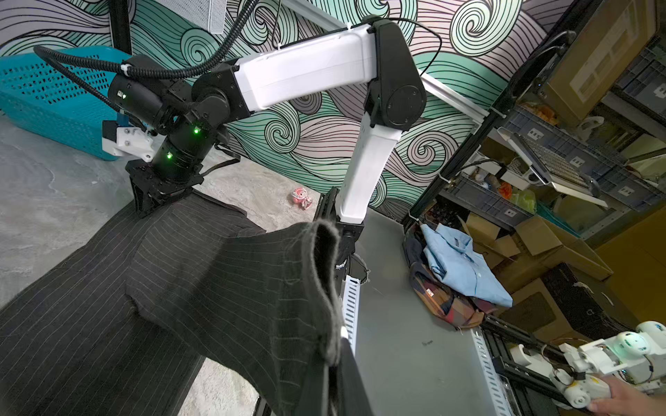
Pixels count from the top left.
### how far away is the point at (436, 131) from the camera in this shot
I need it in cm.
67.4 cm

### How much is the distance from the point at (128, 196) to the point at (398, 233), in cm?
72.4 cm

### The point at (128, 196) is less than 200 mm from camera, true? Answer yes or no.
No

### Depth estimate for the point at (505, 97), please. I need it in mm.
566 mm

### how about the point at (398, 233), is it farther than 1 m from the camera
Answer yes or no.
No

